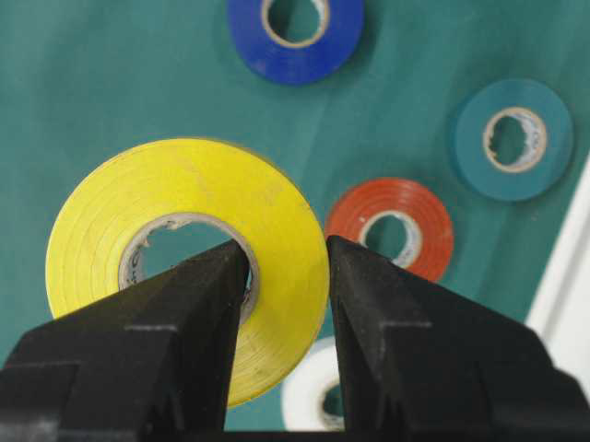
Query: Please check if the blue tape at pixel x=531, y=96's width goes beyond 3.4 inches.
Result: No.
Query: i need the depth for the white tape at pixel x=306, y=387
In inches, please.
Result: 13.7 inches.
Query: Out of the yellow tape roll and the blue tape at pixel x=531, y=96, which is closer in?
Result: The yellow tape roll.
Query: Compute the norm of the vector from the yellow tape roll at pixel x=164, y=183 to the blue tape at pixel x=531, y=96. In inches, please.
Result: 10.3 inches.
